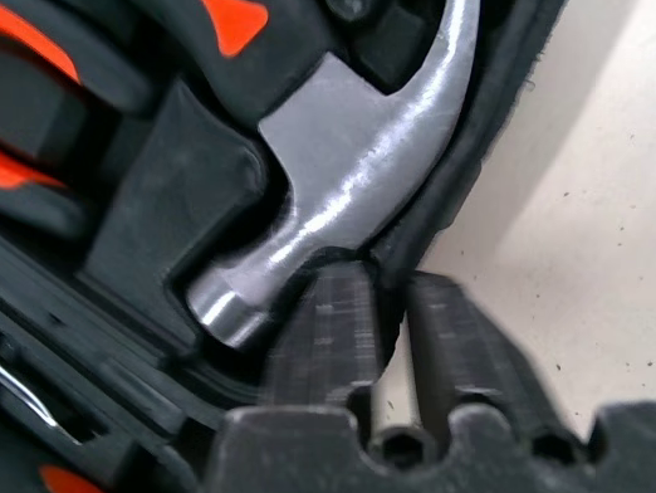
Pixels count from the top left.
From the viewpoint of this photo, point x=458, y=403 is 6.1cm away.
The distance from the camera to point x=58, y=181 comes out to 12.6cm.
The camera depth at point x=642, y=248 is 11.1cm.
The estimated depth of point x=21, y=213 from the camera is 12.3cm.
